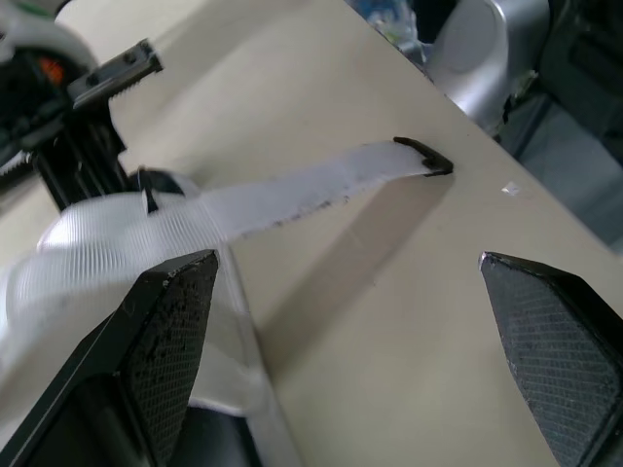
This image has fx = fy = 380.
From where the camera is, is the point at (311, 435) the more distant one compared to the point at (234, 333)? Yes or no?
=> No
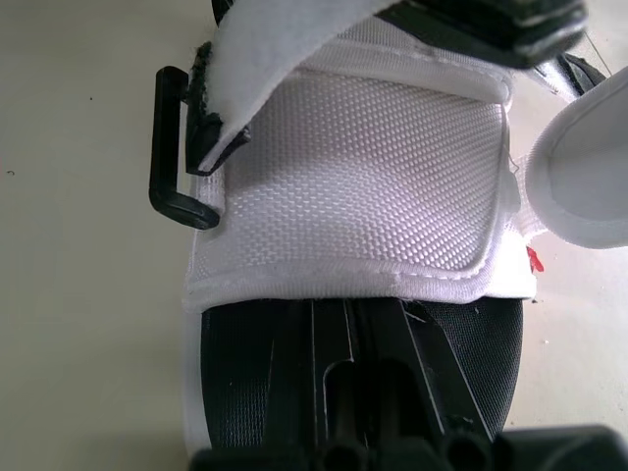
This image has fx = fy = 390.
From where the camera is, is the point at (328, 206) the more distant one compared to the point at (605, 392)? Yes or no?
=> No
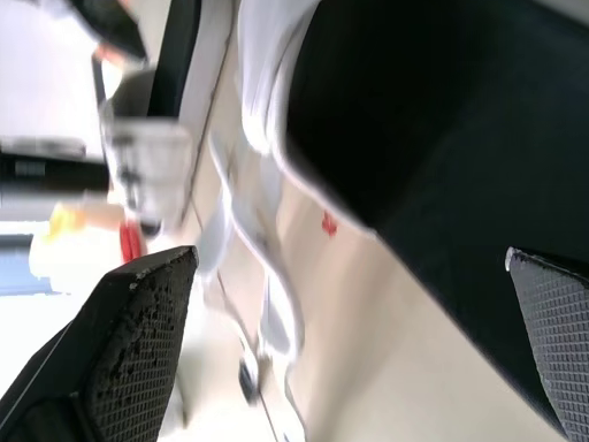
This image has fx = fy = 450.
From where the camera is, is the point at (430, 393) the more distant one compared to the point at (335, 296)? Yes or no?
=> No
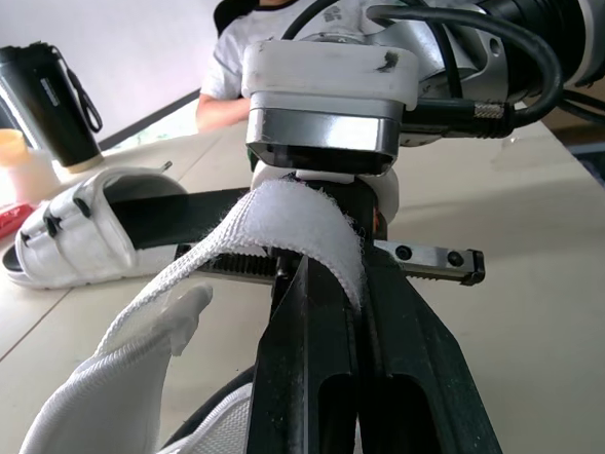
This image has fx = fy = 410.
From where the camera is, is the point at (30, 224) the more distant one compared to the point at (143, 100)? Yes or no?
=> No
